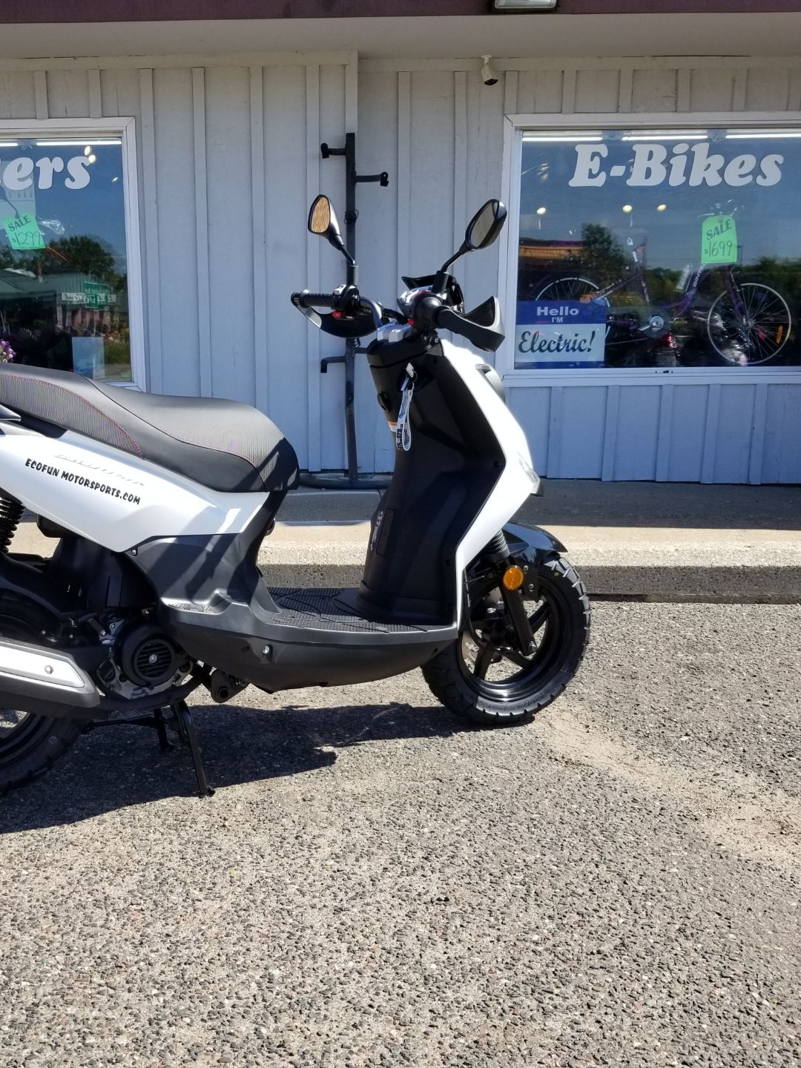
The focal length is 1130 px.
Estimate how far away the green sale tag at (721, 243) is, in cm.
771.9
